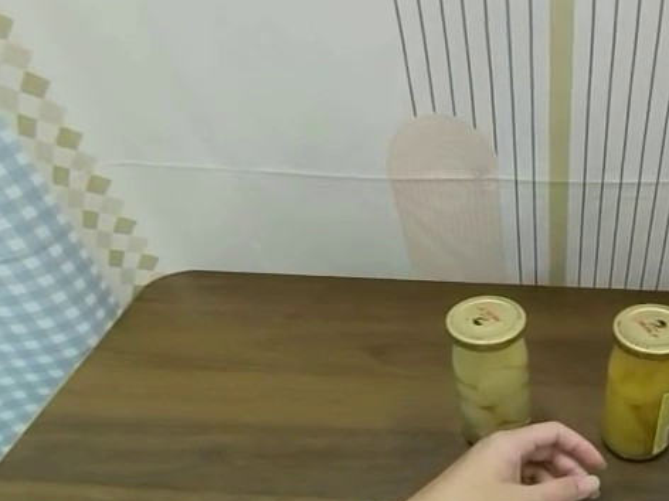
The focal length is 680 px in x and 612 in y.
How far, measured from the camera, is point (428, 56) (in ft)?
1.82

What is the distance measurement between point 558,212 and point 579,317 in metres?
0.12

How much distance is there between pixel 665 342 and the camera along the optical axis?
1.332 feet

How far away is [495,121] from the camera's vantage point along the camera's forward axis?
1.883 feet

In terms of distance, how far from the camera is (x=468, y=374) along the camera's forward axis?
18.78 inches

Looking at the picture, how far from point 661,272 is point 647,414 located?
9.08 inches

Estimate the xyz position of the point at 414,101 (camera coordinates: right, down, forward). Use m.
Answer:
(0.066, -0.133, 0.581)

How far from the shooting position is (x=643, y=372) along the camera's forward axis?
43.9cm

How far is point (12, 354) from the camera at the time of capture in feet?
2.38

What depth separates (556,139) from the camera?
56.8 cm

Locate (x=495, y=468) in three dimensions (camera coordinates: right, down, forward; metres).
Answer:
(0.095, 0.150, 0.404)

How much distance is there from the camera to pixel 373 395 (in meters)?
0.61

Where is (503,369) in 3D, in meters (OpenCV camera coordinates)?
(0.116, 0.092, 0.472)

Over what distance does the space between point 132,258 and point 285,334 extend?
0.632ft

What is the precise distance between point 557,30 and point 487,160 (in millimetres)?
134

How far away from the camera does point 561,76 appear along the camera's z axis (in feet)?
1.74
